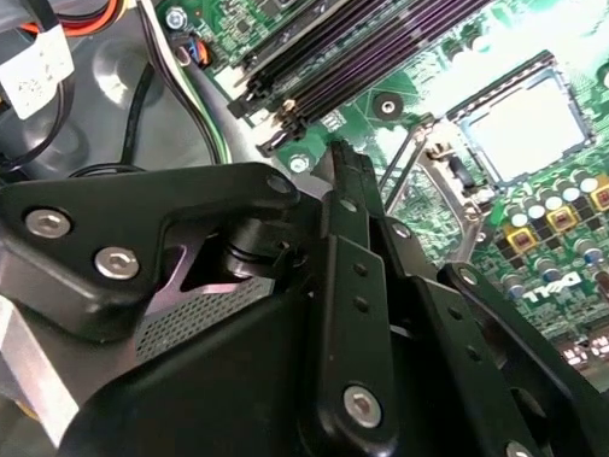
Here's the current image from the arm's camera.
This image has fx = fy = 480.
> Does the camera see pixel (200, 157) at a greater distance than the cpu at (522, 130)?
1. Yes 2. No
1
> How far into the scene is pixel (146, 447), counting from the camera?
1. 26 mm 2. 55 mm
2
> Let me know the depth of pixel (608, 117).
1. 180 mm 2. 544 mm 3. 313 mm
1
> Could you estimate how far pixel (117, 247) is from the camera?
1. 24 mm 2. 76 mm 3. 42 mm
2
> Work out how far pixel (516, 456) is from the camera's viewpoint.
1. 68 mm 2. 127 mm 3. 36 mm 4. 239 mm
1
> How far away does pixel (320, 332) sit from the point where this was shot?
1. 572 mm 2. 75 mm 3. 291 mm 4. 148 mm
2
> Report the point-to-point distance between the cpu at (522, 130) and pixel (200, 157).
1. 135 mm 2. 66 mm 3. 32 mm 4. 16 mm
1
